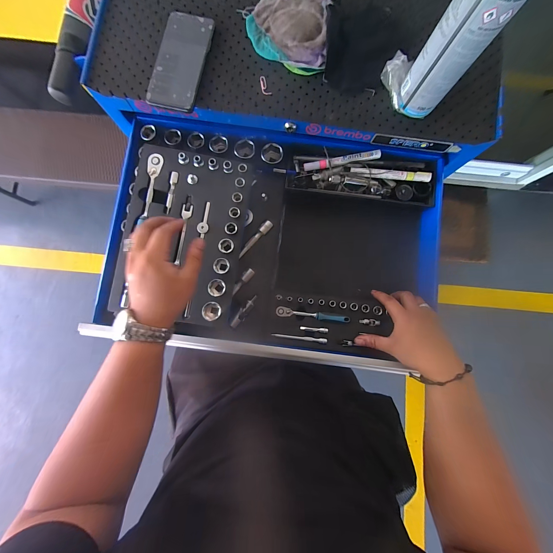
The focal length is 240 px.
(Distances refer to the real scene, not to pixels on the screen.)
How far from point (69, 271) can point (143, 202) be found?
1.343m

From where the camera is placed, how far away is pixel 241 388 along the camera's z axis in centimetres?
44.8

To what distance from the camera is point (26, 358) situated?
1.292 meters

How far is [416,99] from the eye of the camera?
1.179 feet

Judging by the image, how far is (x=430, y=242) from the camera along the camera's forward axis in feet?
1.478

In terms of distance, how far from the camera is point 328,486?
1.326 feet

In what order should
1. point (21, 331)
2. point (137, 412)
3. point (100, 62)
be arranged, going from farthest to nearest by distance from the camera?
1. point (21, 331)
2. point (100, 62)
3. point (137, 412)

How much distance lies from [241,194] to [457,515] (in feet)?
1.788

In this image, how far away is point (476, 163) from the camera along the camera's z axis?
1.505 metres

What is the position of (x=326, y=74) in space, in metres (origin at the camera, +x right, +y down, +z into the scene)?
(0.080, -0.325, 0.384)

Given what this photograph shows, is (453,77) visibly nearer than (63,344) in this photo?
Yes

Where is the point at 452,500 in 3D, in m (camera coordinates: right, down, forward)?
(0.234, 0.298, 0.317)

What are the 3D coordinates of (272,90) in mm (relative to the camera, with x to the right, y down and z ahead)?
(-6, -300, 386)

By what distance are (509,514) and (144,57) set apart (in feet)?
2.668

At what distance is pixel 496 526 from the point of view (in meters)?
0.283

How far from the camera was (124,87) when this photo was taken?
38.4 centimetres

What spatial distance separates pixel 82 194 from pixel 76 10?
1.343m

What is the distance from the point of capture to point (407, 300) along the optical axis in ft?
1.355

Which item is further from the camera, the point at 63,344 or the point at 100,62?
the point at 63,344

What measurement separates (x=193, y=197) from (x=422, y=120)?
40.1 cm

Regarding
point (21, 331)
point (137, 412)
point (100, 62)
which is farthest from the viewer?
point (21, 331)

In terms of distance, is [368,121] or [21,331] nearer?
[368,121]

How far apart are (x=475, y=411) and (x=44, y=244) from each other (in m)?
1.991
